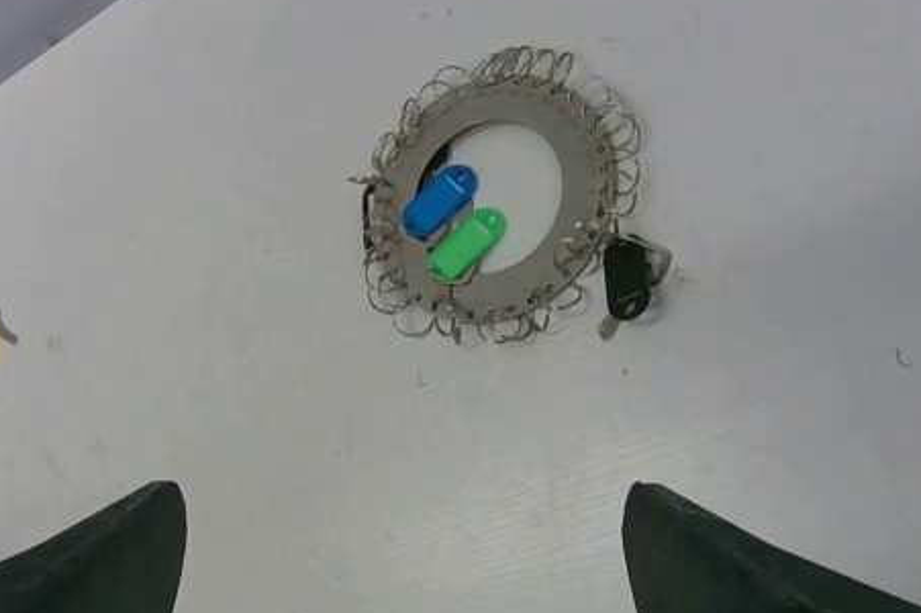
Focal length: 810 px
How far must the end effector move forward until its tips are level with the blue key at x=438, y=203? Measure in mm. Approx. 286 mm.
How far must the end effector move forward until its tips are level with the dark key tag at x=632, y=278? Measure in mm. Approx. 207 mm.
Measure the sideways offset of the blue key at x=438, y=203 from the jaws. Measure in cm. 1.4 cm to the right, roughly.
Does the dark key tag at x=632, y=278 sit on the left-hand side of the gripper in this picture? No.
